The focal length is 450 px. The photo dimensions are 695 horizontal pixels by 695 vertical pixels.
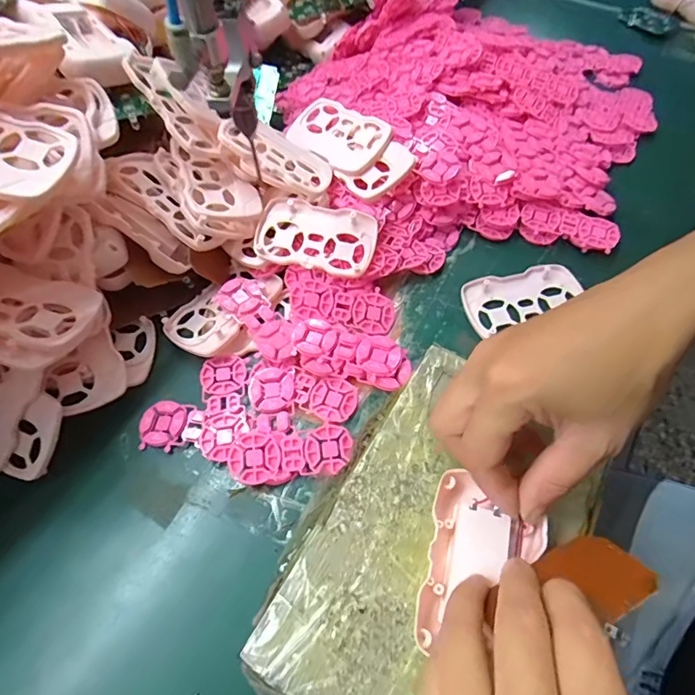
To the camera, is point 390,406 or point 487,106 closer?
point 390,406

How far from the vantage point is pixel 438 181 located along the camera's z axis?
355 mm

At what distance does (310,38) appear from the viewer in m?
0.495

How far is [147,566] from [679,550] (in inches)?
14.44

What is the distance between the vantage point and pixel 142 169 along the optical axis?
32.8cm

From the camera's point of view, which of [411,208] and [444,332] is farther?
[411,208]

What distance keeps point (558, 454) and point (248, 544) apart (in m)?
0.175

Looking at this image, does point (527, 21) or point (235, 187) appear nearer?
point (235, 187)

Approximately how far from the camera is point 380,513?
0.241 meters

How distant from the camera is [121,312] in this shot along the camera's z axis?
327mm

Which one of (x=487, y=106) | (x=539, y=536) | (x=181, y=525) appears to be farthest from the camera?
(x=487, y=106)

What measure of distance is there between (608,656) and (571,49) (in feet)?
1.821

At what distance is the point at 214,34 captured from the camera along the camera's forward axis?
0.188 m

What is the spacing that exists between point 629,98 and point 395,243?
0.302 m

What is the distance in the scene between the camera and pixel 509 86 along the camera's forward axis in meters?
0.424

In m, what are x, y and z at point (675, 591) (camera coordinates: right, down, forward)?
(0.234, 0.175, 0.320)

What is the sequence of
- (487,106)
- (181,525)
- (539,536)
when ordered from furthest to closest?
1. (487,106)
2. (181,525)
3. (539,536)

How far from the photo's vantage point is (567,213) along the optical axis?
0.365 m

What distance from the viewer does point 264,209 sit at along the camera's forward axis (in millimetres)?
339

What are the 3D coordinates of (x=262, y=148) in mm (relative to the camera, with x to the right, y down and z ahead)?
(-66, -154, 345)

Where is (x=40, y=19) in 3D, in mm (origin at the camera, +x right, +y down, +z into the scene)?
(-221, -235, 321)

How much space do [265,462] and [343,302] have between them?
0.126 m

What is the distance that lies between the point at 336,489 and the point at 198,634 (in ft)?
0.340
